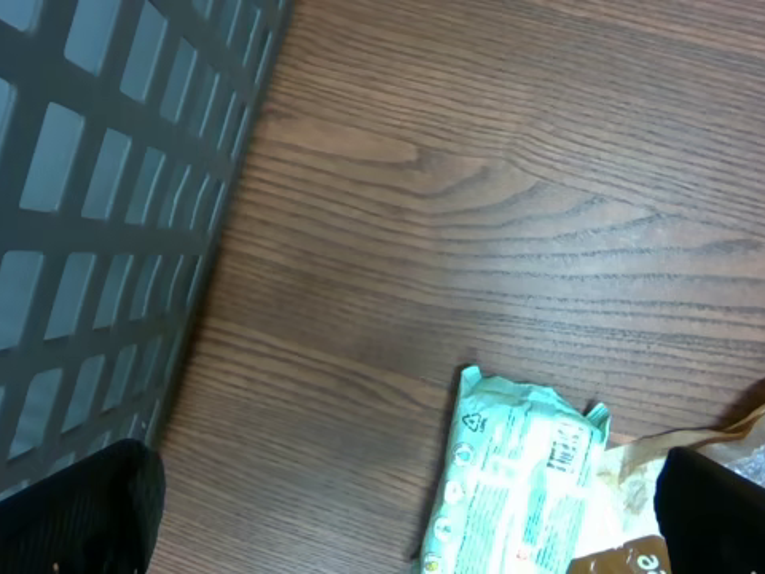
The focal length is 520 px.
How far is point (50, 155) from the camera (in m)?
0.127
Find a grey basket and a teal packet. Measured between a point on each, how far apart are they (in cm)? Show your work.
Grey basket: at (75, 104), depth ≈ 13.0 cm
Teal packet: at (525, 447), depth ≈ 25.7 cm
Gap in the image plane ≈ 19.1 cm
Depth gap = 25.7 - 13.0 = 12.7 cm
Distance = √(gap in the image plane² + depth gap²) = √(19.1² + 12.7²) = 22.9 cm
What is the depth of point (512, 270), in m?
0.279
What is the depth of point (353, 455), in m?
0.287
